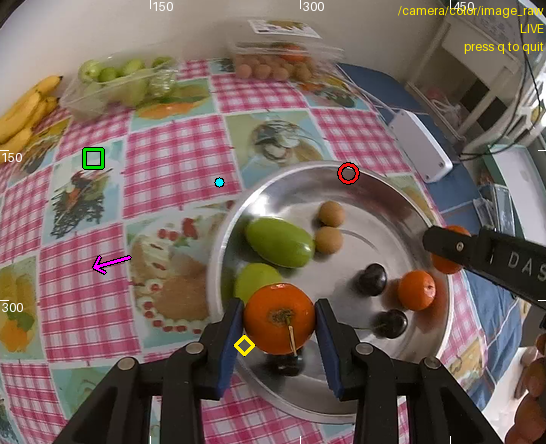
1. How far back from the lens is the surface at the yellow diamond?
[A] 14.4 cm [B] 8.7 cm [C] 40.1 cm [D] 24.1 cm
[A]
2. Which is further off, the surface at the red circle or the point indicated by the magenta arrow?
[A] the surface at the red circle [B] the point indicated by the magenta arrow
[A]
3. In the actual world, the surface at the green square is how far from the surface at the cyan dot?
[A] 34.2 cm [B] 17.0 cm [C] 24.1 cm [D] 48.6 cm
[B]
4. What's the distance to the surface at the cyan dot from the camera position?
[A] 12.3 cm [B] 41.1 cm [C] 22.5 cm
[C]
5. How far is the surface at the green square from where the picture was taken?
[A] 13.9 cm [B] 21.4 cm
[B]
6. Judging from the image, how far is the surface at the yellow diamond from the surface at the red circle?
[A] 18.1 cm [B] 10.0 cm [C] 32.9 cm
[A]
